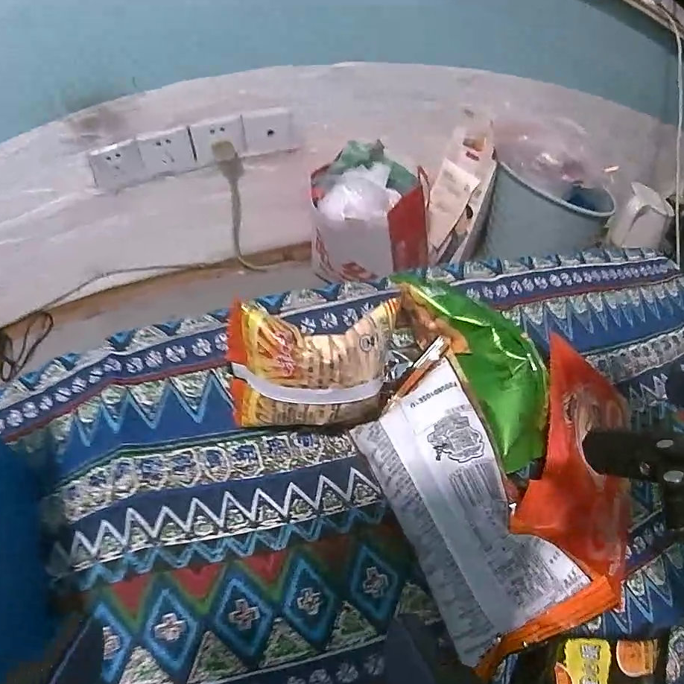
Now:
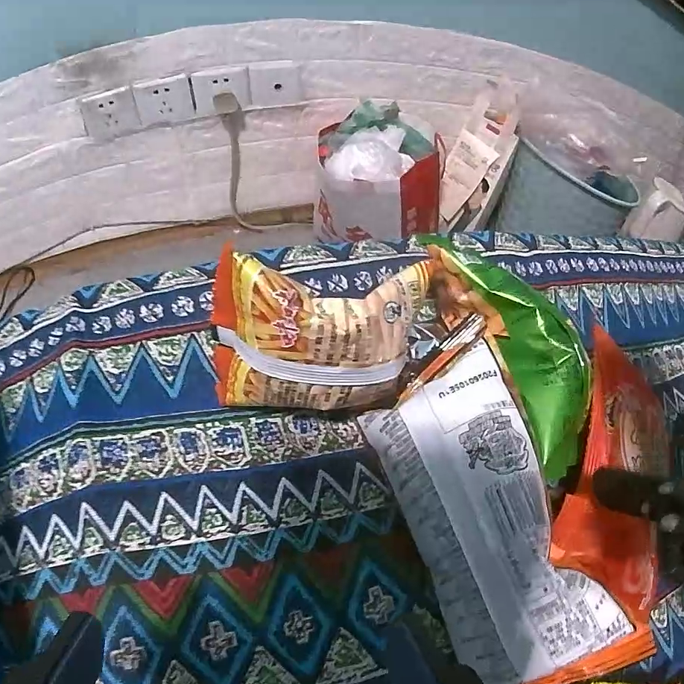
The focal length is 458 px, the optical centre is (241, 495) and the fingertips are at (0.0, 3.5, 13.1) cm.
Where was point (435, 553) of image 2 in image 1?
[416, 533]
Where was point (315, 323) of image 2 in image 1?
[306, 356]
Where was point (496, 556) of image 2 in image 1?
[462, 527]
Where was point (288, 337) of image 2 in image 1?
[287, 368]
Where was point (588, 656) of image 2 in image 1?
[553, 606]
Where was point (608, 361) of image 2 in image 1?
[564, 366]
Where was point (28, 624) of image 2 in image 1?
[85, 609]
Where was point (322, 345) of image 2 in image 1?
[313, 372]
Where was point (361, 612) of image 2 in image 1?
[361, 588]
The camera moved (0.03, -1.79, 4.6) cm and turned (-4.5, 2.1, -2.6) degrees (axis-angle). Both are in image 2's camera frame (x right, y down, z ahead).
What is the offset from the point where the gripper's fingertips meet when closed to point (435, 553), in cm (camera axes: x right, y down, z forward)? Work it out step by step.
In image 1: (416, 533)
Lens distortion: significant, but it mostly cancels in the depth
With the camera's turn undone = (416, 533) rotated by (4.5, -2.1, 2.6) degrees = (395, 504)
Shift in y = 504 - 553 = -49 px
Pixels from centre = 504 - 495 = 9 px
Depth = (focal length * move down - pixels from centre * move ahead) / shift = (458 * (-1.79) - 9 * 4.6) / (-49) = (-819.82 - 41.4) / (-49) = -861.22 / (-49) = 17.6 cm
Right of the camera ≈ 8.0 cm
Down from the camera ≈ 2.4 cm
Offset = (right, down, depth) - fingertips = (8.0, 2.4, 17.6) - (0.0, 3.5, 13.1) = (8.0, -1.1, 4.5) cm
Would the fingertips close on that exact spot? no
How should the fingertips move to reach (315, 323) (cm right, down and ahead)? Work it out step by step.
In image 1: (306, 356)
Lens distortion: small
With the camera's turn undone = (306, 356) rotated by (4.5, -2.1, 2.6) degrees = (298, 319)
Shift in x = 298 - 315 = -17 px
Pixels from centre = 298 - 241 = 57 px
Depth = (focal length * move right - pixels from centre * move ahead) / shift = (458 * 0.03 - 57 * 4.6) / (-17) = (13.74 - 262.2) / (-17) = -248.46 / (-17) = 14.6 cm
Right of the camera ≈ 2.5 cm
Down from the camera ≈ -5.8 cm
Offset = (right, down, depth) - fingertips = (2.5, -5.8, 14.6) - (0.0, 3.5, 13.1) = (2.5, -9.3, 1.5) cm
Would the fingertips close on that exact spot? no
